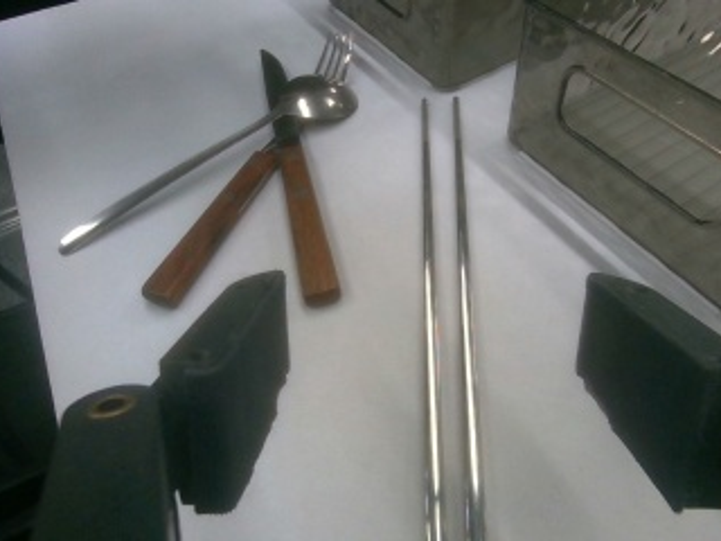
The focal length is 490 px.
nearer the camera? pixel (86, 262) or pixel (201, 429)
pixel (201, 429)

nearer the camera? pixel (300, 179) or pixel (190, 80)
pixel (300, 179)

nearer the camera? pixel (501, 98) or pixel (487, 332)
pixel (487, 332)

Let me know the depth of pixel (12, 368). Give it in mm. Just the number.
291

